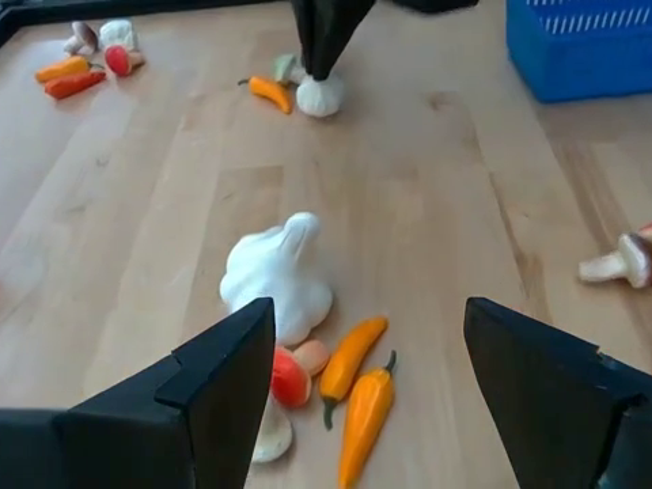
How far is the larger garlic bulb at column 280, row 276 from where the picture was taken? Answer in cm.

20.3cm or so.

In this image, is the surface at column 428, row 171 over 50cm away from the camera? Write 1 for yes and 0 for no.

0

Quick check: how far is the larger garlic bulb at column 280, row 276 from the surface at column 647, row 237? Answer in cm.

18.7cm or so.

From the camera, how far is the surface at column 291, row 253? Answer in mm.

Depth: 199mm.

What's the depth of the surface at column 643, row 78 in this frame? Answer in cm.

I'd estimate 31.4cm.

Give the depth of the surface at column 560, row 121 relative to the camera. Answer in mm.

I'd estimate 319mm.

